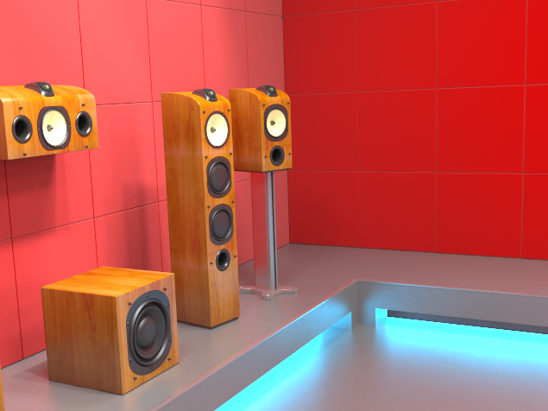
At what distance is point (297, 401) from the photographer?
3.19 metres

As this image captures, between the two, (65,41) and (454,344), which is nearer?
(65,41)

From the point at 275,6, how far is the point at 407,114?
109cm

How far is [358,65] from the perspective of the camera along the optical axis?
15.9 ft

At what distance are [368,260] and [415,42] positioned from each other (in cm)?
133

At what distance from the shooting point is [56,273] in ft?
10.5

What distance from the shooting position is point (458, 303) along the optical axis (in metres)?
3.95

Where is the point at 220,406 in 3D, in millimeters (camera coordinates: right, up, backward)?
(-205, -768, -2901)

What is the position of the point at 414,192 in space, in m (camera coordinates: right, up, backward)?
(0.87, 0.08, -4.79)

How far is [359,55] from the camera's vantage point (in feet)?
15.8

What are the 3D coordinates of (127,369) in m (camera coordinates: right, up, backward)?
(-0.52, -0.58, -2.66)

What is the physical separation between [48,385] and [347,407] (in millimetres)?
1193

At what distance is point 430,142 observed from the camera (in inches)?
185

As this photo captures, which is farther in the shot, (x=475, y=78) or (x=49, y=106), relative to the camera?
(x=475, y=78)

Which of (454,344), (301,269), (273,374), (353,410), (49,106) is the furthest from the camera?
(301,269)

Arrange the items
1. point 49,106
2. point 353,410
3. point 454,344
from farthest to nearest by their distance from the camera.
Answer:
point 454,344
point 353,410
point 49,106

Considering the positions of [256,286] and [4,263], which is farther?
[256,286]

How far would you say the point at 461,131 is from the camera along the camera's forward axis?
15.1 feet

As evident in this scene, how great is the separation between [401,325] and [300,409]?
1.24 m

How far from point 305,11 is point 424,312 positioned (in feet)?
6.88

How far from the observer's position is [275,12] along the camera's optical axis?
16.2 feet

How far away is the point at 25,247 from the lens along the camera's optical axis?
3.03 metres

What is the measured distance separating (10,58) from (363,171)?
258 centimetres
